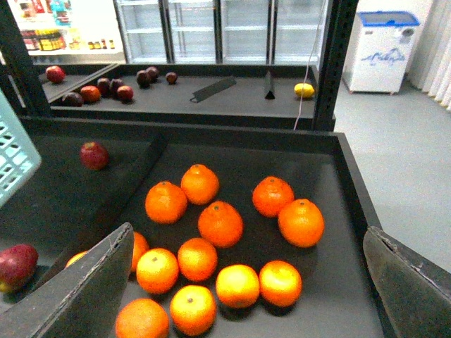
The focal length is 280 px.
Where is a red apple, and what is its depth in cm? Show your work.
Position in the image: (94, 155)
Endpoints: (94, 141), (94, 170)
Apparent size = 170 - 141 = 29 px
Real size ≈ 9.4 cm
Depth = focal length * real size / apparent size = 280 * 9.4 / 29 = 90.8 cm
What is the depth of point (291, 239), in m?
0.582
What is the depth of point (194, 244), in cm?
55.4
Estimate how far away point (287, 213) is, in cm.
59.9
